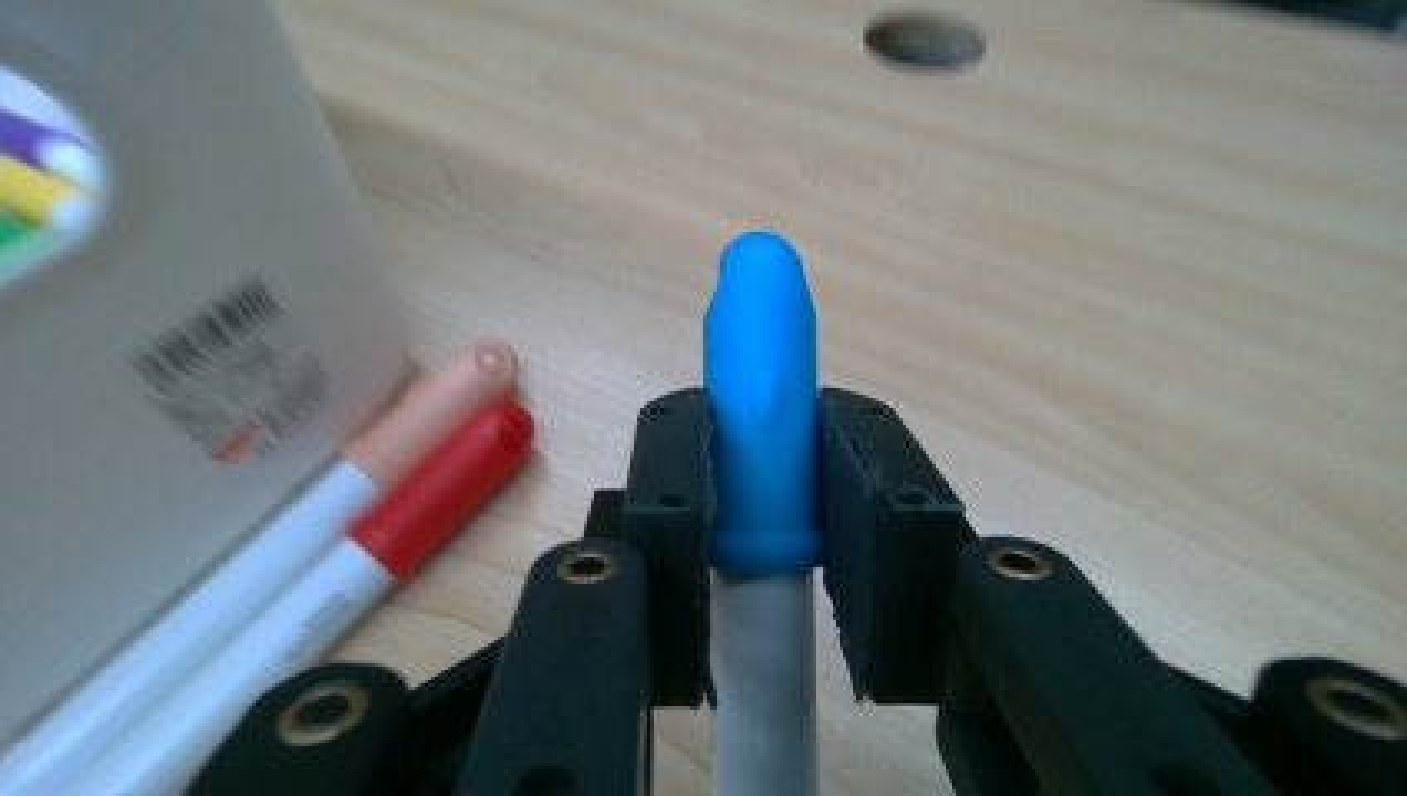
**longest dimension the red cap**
4.4 cm

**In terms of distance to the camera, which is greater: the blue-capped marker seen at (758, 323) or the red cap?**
the red cap

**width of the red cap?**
1.6 cm

